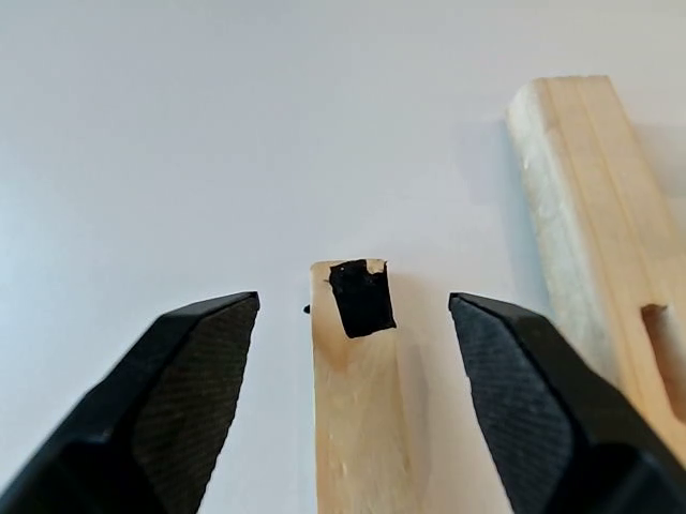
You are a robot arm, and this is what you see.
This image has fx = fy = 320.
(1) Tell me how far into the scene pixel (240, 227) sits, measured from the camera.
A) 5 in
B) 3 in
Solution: A)
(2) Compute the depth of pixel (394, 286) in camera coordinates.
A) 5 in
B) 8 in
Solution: A)
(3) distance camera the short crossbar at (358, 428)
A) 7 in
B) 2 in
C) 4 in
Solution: C)
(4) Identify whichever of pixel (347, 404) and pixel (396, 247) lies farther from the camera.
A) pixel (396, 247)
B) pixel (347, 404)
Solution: A)
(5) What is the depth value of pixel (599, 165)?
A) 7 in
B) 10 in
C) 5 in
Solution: C)
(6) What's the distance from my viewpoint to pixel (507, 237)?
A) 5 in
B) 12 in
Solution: A)
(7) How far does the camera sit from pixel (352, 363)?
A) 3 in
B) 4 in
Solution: B)
